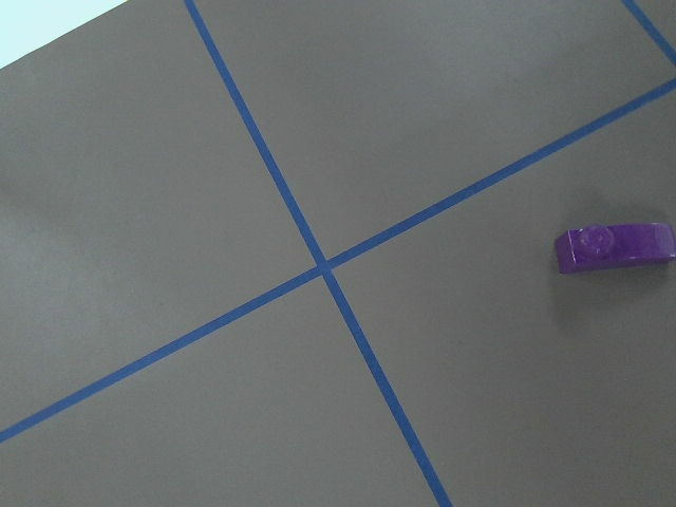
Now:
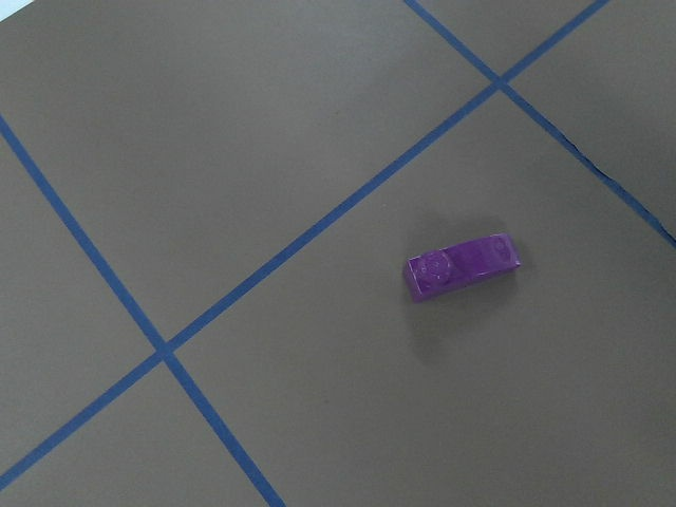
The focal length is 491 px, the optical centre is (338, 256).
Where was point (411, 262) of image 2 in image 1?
[571, 232]
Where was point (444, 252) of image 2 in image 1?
[607, 229]
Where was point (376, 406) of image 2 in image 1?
[507, 357]
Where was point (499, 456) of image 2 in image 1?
[616, 429]
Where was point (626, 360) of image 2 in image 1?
out of view
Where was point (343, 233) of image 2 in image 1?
[504, 196]
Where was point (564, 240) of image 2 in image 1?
out of view
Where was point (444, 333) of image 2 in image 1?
[584, 306]
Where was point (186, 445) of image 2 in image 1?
[331, 350]
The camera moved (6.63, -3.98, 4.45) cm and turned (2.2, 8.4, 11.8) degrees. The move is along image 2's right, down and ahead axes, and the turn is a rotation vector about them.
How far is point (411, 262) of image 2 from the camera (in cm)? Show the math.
Match in image 1: (571, 232)
Lens distortion: small
Without the rotation = (571, 232) rotated by (-2.2, -8.4, -11.8) degrees = (481, 214)
Shift in x = 481 - 411 = 70 px
Pixels from centre = 481 - 338 = 143 px
Depth = (focal length · move right - pixels from centre · move ahead) / shift = (491 · 6.63 - 143 · 4.45) / 70 = (3255.33 - 636.35) / 70 = 2618.98 / 70 = 37.4 cm
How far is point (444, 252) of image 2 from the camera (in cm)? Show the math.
Match in image 1: (607, 229)
Lens distortion: small
Without the rotation = (607, 229) rotated by (-2.2, -8.4, -11.8) degrees = (511, 205)
Shift in x = 511 - 444 = 67 px
Pixels from centre = 511 - 338 = 173 px
Depth = (focal length · move right - pixels from centre · move ahead) / shift = (491 · 6.63 - 173 · 4.45) / 67 = (3255.33 - 769.85) / 67 = 2485.48 / 67 = 37.1 cm
